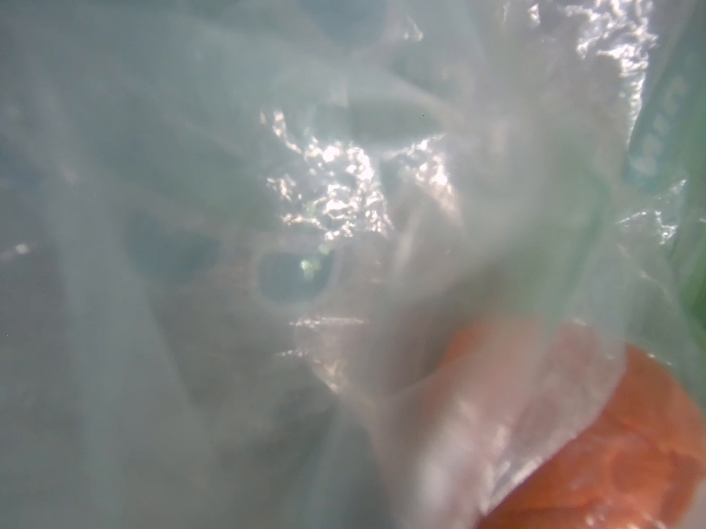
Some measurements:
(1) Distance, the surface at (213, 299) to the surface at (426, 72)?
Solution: 2.8in
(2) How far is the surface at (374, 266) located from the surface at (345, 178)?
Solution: 0.8in
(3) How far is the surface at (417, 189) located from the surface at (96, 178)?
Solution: 2.7in
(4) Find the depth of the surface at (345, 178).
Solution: 2.6in
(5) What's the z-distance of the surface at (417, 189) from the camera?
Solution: 2.9in
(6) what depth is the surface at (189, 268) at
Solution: 2.4in
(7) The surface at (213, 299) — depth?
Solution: 2.6in
